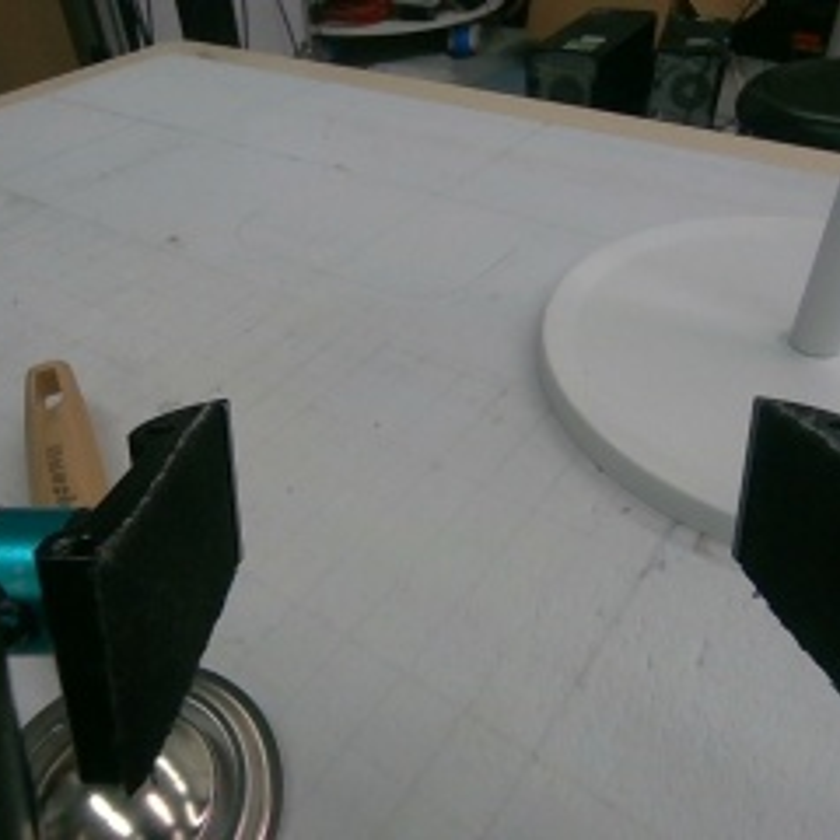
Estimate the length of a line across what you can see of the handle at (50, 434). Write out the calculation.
Actual span ~ 2.1 cm
Endpoints: (27, 437), (93, 431)
Span in the image = sqrt((93 - 27)**2 + (437 - 431)**2) = 66 px
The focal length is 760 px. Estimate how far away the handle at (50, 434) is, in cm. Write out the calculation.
Distance from the camera = focal length * actual span / span in the image = 760 * 2.1 / 66 = 24.2 cm
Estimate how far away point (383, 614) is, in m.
0.22
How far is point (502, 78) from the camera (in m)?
2.68
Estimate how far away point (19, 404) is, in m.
0.30
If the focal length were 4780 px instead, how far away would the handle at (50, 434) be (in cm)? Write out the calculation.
Distance from the camera = focal length * actual span / span in the image = 4780 * 2.1 / 66 = 152.1 cm
